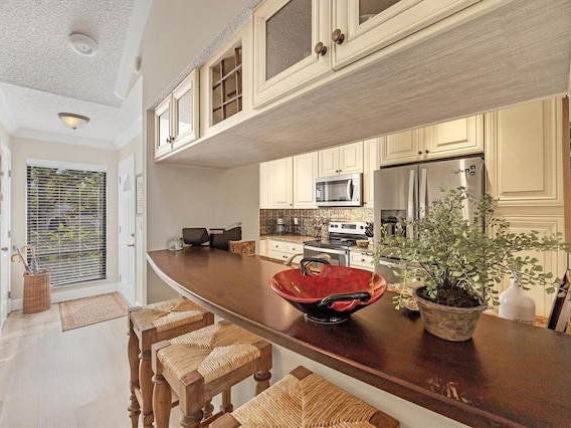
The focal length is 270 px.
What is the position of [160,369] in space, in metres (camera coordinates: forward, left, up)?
(1.11, 0.50, -0.63)

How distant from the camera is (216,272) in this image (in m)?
1.41

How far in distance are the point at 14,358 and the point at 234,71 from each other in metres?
3.21

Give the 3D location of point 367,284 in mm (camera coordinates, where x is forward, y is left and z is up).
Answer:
(896, -271, -234)

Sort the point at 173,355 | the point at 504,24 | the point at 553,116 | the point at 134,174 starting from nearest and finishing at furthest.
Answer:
the point at 504,24
the point at 173,355
the point at 553,116
the point at 134,174

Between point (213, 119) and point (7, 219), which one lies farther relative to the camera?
point (7, 219)

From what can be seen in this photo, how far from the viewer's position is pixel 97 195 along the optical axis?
4413 mm

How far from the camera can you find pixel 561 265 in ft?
5.81

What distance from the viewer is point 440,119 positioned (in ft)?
3.65

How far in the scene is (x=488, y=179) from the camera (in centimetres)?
206

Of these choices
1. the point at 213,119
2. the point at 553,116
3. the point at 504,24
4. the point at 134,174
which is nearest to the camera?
the point at 504,24

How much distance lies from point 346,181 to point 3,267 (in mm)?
4144

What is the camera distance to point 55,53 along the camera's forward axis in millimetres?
2155

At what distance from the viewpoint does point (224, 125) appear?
4.35ft

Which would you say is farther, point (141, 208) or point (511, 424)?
point (141, 208)

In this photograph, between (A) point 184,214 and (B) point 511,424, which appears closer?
(B) point 511,424

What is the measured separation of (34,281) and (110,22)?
342cm

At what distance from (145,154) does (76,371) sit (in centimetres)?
191

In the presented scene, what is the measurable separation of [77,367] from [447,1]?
10.8 feet

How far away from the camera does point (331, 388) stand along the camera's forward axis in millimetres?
889

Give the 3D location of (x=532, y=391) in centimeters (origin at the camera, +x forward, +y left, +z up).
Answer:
(47, -44, -31)

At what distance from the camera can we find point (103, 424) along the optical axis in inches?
69.4

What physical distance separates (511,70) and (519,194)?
1604 mm
